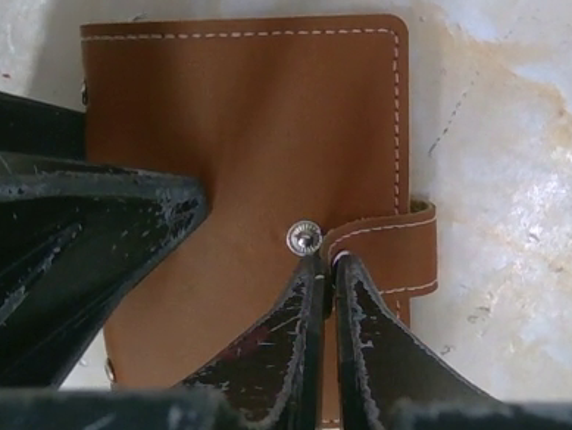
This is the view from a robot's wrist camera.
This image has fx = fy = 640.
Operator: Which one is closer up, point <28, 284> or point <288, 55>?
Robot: point <28, 284>
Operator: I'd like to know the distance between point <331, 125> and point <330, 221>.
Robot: 0.9 inches
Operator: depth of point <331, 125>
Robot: 5.9 inches
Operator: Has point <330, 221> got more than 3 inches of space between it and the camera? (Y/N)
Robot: Y
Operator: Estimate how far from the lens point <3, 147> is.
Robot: 5.8 inches
